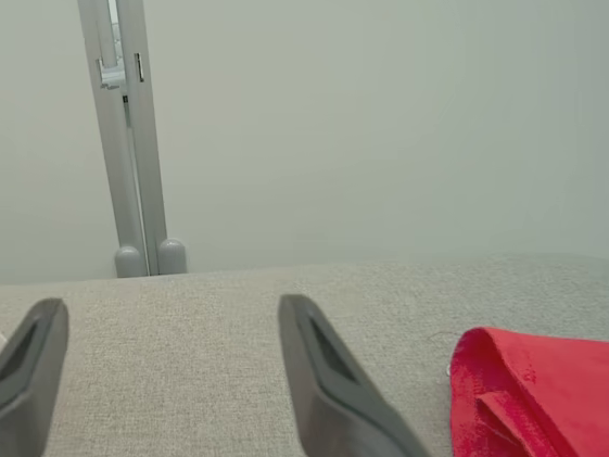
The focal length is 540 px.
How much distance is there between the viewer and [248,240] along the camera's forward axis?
2.451 feet

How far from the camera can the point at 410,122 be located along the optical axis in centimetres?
73.9

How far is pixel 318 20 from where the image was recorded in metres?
0.67

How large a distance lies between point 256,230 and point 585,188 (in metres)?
0.43

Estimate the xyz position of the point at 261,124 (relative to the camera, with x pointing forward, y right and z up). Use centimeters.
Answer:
(69.9, -5.6, 13.2)

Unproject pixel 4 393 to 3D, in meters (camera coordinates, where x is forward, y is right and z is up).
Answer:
(0.073, -0.046, -0.026)

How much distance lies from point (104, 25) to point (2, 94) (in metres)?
0.15

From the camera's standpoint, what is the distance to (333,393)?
86 millimetres

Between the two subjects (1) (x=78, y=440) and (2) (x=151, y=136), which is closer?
(1) (x=78, y=440)

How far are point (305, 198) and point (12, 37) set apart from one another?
0.42 metres

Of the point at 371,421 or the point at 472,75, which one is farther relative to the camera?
the point at 472,75

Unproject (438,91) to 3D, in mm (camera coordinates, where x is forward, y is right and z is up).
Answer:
(733, 155, 165)

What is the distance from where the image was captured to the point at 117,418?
26.3 cm

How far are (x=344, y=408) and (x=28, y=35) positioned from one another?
0.66 metres

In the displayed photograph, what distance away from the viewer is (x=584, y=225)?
0.84 meters

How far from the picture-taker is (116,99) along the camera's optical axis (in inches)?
25.53

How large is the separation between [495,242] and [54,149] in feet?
2.00

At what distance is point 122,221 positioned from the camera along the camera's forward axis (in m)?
0.69

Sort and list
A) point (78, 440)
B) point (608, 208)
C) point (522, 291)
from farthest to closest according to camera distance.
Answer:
point (608, 208)
point (522, 291)
point (78, 440)

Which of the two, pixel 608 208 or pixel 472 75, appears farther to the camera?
pixel 608 208

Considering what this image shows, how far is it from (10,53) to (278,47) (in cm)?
32.6

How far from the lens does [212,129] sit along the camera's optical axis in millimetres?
688

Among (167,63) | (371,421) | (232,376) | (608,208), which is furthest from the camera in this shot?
(608,208)
